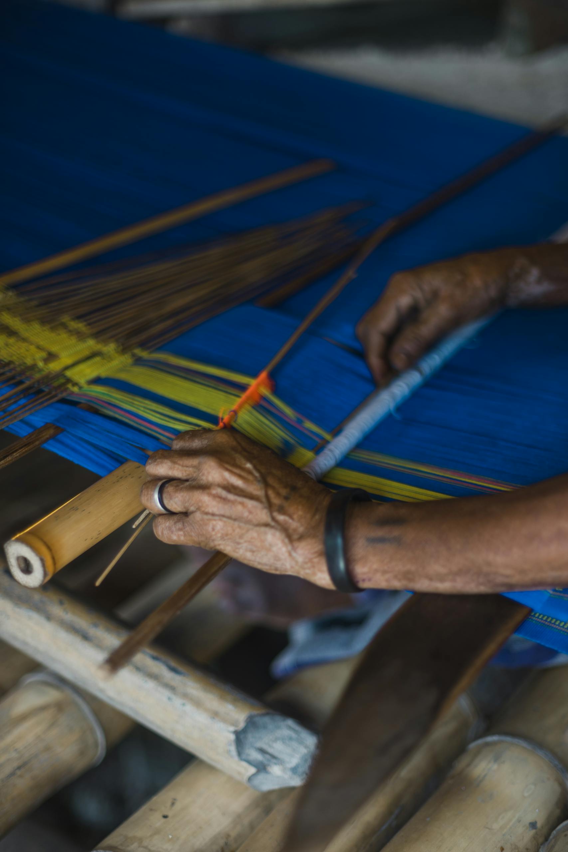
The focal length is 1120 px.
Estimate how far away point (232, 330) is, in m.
0.932
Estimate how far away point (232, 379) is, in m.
0.860
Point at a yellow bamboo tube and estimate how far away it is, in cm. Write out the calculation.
Pixel: (76, 527)
Opposite edges: (13, 572), (144, 474)
Apparent size = sqrt((144 - 13)**2 + (572 - 474)**2) = 164 px
True size ~ 10.3 cm
Distance = focal length * true size / apparent size = 1120 * 10.3 / 164 = 70.3 cm
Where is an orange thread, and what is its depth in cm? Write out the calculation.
Pixel: (249, 398)
Opposite edges: (219, 428), (269, 376)
Apparent size = sqrt((269 - 219)**2 + (428 - 376)**2) = 72 px
True size ~ 5.4 cm
Distance = focal length * true size / apparent size = 1120 * 5.4 / 72 = 84.0 cm
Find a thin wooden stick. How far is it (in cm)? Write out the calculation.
Pixel: (166, 612)
Opposite edges: (106, 669), (224, 554)
Apparent size = sqrt((224 - 106)**2 + (669 - 554)**2) = 165 px
True size ~ 9.3 cm
Distance = focal length * true size / apparent size = 1120 * 9.3 / 165 = 63.1 cm
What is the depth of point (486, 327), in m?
0.984
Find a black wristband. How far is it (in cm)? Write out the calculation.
Pixel: (339, 537)
Opposite edges: (338, 590), (343, 488)
Apparent size = sqrt((343 - 338)**2 + (590 - 488)**2) = 102 px
True size ~ 6.3 cm
Distance = focal length * true size / apparent size = 1120 * 6.3 / 102 = 69.2 cm
